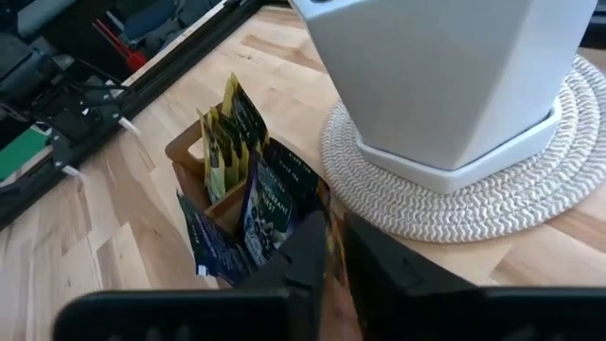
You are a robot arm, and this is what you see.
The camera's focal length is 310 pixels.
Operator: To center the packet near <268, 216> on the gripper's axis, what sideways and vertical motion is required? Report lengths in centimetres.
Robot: It's 3.5 centimetres to the left and 3.3 centimetres down.
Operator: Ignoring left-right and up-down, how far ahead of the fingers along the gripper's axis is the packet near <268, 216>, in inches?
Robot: It's 2.6 inches.
